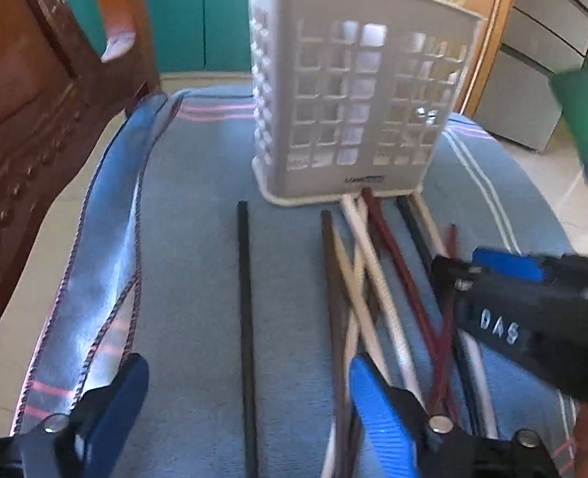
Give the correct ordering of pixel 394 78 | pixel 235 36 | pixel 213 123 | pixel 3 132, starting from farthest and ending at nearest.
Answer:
pixel 235 36 > pixel 213 123 > pixel 394 78 > pixel 3 132

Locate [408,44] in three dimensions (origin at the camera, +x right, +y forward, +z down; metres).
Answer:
(0.069, 0.162, -0.113)

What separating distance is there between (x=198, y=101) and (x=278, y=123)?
0.227m

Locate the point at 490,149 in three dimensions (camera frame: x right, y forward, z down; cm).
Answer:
(22.2, 31.8, -10.4)

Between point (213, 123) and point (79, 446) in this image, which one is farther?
point (213, 123)

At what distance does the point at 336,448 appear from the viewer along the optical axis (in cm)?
13.4

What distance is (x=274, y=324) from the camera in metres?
0.177

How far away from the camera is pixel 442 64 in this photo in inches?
6.96

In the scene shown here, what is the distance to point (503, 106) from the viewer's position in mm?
1395

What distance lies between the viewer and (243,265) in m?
0.203

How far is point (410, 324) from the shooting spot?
0.609 feet

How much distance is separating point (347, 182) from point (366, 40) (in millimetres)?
107

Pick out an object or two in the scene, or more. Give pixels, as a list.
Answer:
- lone black chopstick [246, 357]

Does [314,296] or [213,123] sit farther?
[213,123]

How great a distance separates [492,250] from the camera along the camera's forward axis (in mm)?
192

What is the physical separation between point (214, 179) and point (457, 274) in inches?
7.74

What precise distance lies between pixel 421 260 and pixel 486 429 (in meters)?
0.119

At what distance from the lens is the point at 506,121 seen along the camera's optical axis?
1465mm
